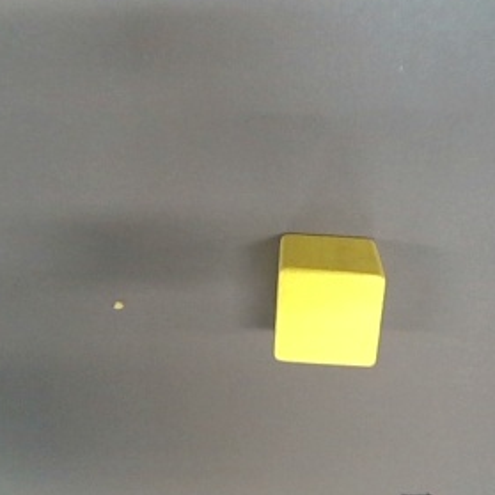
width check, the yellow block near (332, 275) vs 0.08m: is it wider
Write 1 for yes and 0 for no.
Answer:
0
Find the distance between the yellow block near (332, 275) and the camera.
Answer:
0.319m
